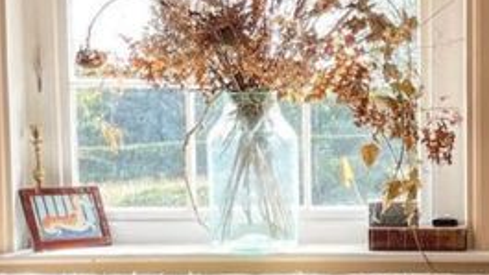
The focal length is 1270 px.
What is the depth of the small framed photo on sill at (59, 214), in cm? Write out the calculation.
Endpoints: (23, 218), (108, 218)
True size ~ 23.3 cm
Apparent size = 108 - 23 = 85 px
Depth = focal length * true size / apparent size = 1270 * 23.3 / 85 = 348.1 cm
